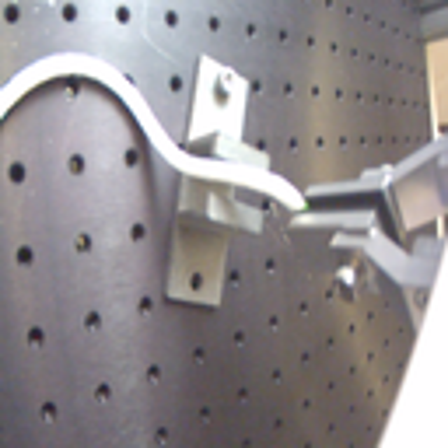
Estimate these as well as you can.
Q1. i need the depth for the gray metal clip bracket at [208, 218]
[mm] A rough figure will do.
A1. 146

